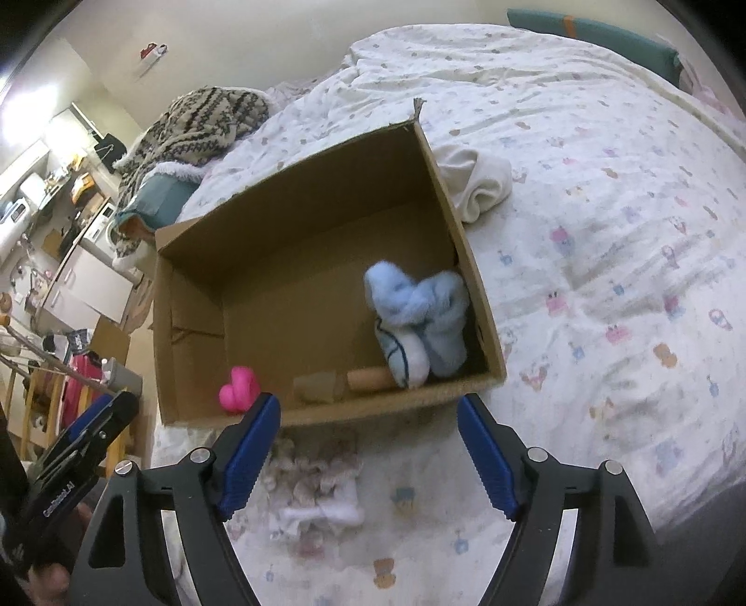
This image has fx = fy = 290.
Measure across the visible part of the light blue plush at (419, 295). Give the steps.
Real span ≈ 8.1 cm
Edges: (386, 261), (464, 343)
Span in pixels = sqrt((464 - 386)^2 + (343 - 261)^2) = 113 px
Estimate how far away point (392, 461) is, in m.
0.205
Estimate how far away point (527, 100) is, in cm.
38.8
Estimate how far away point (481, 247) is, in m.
0.267
